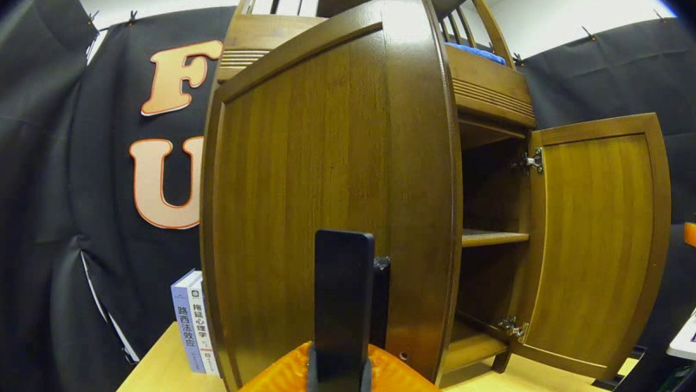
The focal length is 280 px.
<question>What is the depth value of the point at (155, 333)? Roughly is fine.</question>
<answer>That's 29 inches.</answer>
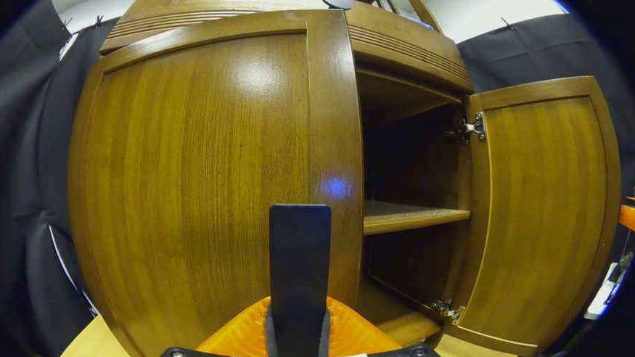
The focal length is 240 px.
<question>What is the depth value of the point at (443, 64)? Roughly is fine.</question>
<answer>That's 12 inches.</answer>
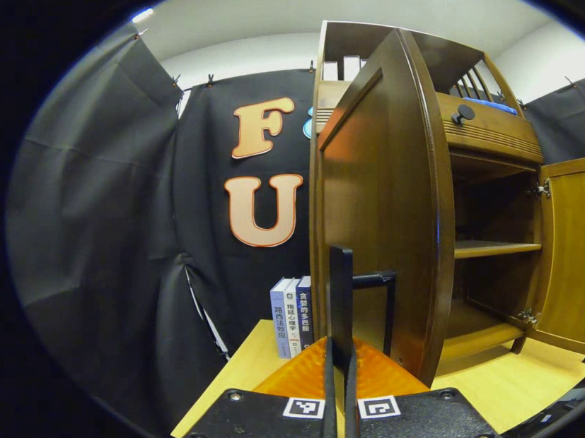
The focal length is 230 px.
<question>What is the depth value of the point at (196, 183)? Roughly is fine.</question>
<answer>That's 37 inches.</answer>
